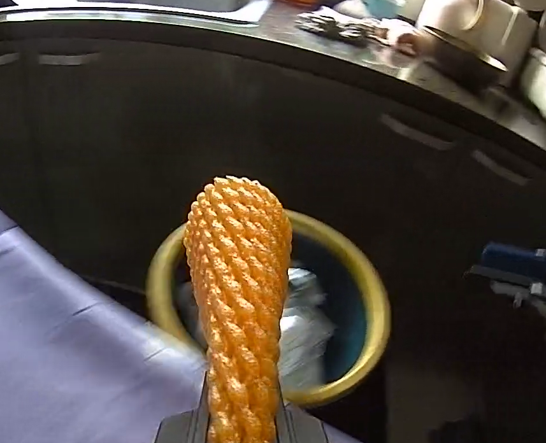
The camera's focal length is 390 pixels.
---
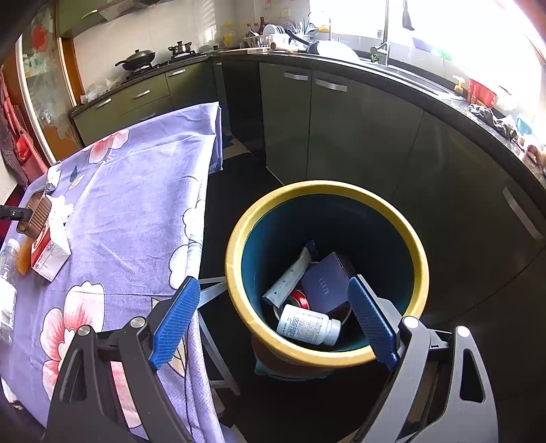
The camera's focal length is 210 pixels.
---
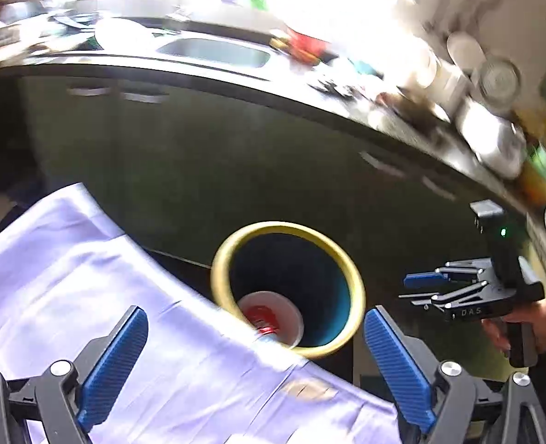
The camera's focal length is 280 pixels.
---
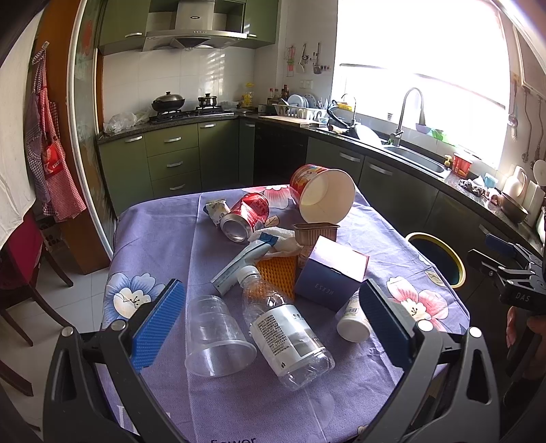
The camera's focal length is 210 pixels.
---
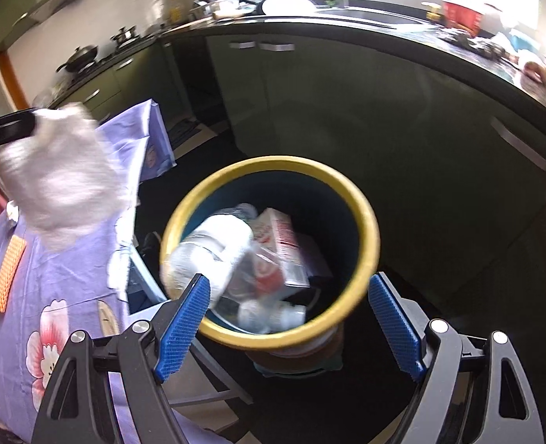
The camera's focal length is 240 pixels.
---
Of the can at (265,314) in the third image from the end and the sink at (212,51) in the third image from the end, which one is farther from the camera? The sink.
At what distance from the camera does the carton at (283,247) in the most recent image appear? 29.6 centimetres.
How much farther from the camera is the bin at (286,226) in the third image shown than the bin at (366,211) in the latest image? 24.2 centimetres.
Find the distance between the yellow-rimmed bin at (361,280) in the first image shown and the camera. 41.5 centimetres.
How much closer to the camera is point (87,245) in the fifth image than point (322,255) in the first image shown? 23.4 centimetres.
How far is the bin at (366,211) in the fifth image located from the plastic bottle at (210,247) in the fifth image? 15.9 centimetres.
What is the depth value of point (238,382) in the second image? 61.2 centimetres.
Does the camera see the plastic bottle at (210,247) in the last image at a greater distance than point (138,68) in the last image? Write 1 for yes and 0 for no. 0
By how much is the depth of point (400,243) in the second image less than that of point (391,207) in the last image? 34.5 centimetres.
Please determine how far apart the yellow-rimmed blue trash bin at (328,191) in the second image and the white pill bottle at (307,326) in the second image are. 18.4 centimetres.
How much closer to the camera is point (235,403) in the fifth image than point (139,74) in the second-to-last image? 67.8 centimetres.
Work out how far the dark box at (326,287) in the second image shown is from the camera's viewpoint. 29.2 centimetres.
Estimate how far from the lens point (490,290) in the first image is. 21.7 centimetres.
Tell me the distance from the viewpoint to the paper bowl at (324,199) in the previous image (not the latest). 44.7 centimetres.
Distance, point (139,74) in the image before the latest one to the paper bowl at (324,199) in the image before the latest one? 213.8 centimetres.
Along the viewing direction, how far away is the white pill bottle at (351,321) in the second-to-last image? 22.1 centimetres.
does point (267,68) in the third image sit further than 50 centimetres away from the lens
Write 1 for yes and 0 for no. 1
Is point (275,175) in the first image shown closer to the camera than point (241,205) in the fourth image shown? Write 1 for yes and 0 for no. 0
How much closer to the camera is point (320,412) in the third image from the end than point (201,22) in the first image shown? 32.6 centimetres.
